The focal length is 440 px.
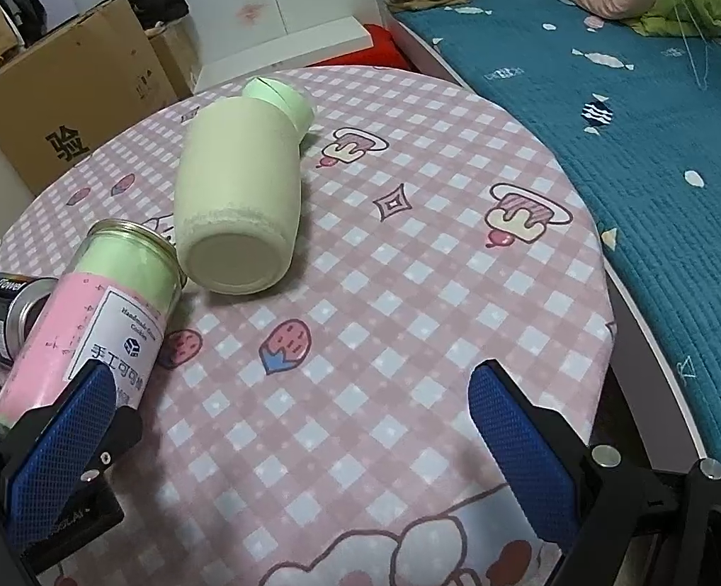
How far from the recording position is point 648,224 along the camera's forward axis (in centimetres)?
54.8

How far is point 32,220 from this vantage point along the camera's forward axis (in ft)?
1.252

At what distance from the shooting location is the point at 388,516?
159 mm

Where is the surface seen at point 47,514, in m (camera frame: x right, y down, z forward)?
(-0.060, 0.048, 0.063)

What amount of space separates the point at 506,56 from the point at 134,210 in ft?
3.159

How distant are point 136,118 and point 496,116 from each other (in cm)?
95.7

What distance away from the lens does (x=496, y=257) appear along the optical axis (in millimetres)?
226

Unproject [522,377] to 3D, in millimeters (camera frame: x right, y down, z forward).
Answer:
(72, 38, 183)

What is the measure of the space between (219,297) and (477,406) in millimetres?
181

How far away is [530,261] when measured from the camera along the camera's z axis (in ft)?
0.718

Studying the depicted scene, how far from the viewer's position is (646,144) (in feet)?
2.118

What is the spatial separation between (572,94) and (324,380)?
865 millimetres

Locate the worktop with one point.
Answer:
(360, 347)

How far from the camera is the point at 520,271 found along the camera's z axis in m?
0.217

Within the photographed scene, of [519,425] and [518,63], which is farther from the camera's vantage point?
[518,63]

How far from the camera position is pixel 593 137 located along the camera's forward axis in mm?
685

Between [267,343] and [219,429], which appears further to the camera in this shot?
[267,343]

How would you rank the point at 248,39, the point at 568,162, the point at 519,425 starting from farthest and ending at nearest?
the point at 248,39 > the point at 568,162 > the point at 519,425
